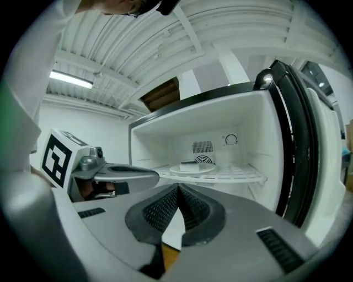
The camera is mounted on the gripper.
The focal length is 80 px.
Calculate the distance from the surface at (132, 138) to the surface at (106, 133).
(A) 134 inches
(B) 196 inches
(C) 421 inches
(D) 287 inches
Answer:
(B) 196 inches
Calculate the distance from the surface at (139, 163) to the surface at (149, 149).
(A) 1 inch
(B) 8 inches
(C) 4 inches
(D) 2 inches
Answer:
(C) 4 inches
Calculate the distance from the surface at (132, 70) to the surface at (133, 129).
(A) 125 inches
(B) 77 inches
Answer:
(A) 125 inches
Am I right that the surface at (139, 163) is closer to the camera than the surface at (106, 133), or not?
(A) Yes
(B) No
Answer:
(A) Yes
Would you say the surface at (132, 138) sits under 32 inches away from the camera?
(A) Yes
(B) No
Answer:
(A) Yes
